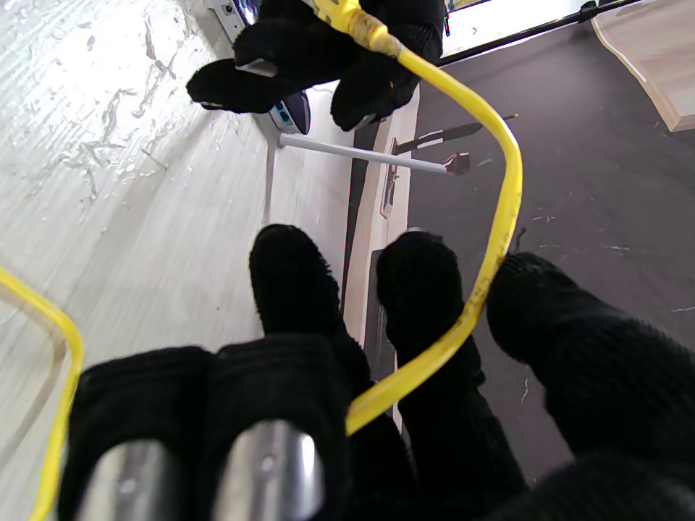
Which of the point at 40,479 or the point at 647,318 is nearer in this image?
the point at 40,479

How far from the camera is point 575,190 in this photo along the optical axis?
1.938ft

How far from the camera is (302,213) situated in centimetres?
51.6

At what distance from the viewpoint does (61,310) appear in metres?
0.207

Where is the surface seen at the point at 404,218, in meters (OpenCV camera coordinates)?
(0.102, -0.075, 0.693)

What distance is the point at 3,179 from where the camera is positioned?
193mm

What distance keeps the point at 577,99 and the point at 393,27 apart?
2.400 feet

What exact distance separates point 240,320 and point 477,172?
1.712ft

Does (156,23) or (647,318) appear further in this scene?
(647,318)

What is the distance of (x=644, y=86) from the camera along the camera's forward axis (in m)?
0.671

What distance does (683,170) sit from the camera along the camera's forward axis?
539 mm

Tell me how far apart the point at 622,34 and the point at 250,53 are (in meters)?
0.969

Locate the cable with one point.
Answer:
(497, 218)

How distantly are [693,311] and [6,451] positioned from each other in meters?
0.606

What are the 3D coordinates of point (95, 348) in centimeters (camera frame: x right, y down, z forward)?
(-13.1, 4.6, 21.9)

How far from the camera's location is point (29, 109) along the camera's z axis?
21.0 cm

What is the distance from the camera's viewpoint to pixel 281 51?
0.584 ft

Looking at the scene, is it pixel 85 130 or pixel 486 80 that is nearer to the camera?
pixel 85 130
